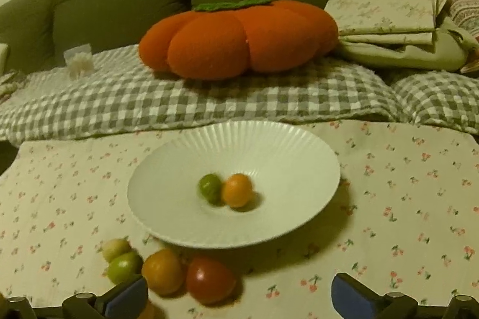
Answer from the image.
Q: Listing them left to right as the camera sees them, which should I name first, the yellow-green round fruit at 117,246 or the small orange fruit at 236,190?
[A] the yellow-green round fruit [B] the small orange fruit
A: A
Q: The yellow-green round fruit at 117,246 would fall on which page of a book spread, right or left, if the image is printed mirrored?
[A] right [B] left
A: A
